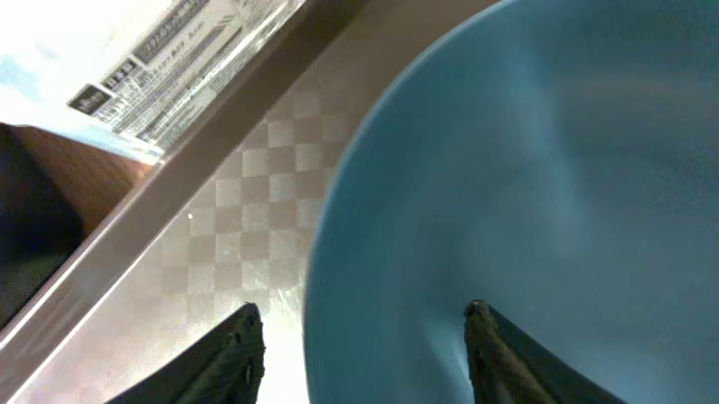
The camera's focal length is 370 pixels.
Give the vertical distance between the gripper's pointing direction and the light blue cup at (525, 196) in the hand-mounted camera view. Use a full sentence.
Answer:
The up/down move of the end effector in its own frame that lines it up with the light blue cup at (525, 196) is 1.5 cm up.
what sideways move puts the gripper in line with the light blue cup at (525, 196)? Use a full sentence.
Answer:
Centering the tool tip on the light blue cup at (525, 196) calls for a sideways translation of 6.4 cm to the right.
